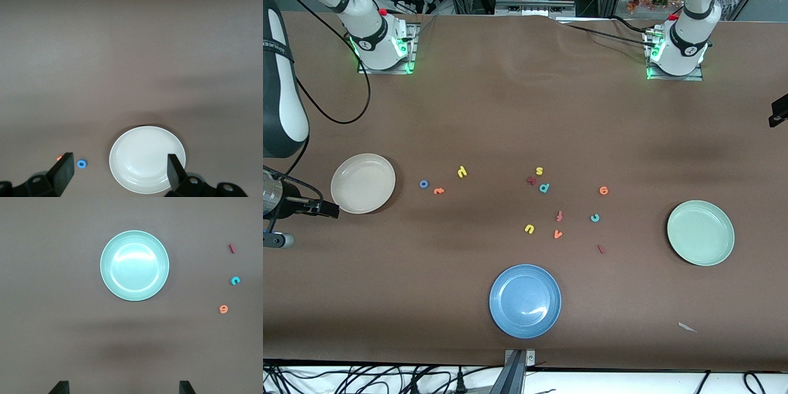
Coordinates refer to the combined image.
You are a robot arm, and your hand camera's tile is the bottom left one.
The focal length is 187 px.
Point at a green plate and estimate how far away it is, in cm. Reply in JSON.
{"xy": [134, 265], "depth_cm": 54.7}
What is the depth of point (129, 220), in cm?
53.0
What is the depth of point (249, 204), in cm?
52.7
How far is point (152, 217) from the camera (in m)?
0.530
